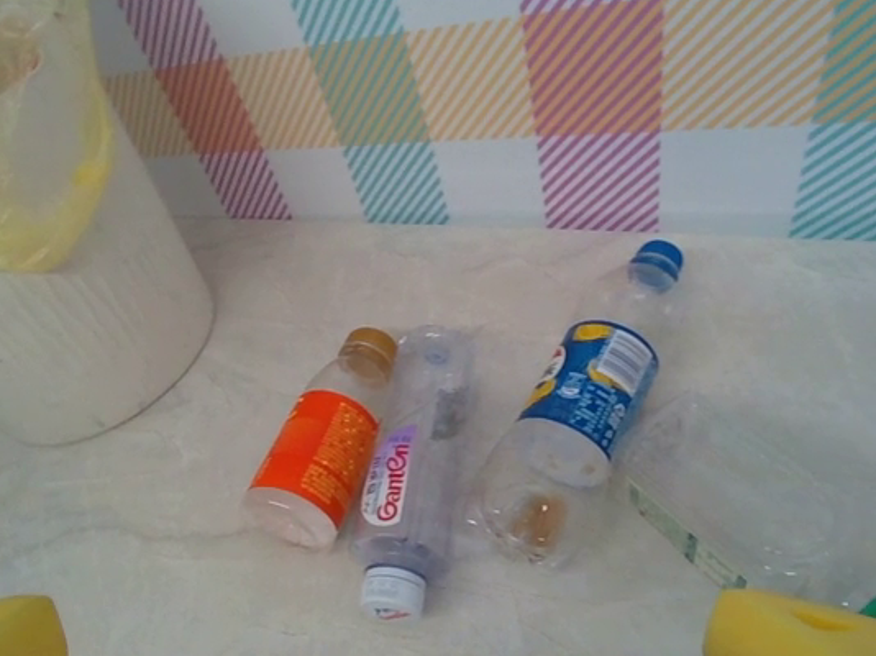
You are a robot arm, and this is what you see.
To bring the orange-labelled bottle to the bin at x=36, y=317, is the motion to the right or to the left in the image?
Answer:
Left.
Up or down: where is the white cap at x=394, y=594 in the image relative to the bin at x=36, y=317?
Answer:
Down.
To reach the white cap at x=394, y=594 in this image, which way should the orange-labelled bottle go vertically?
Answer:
Down.
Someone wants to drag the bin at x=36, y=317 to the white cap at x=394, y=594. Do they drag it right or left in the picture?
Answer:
Right.
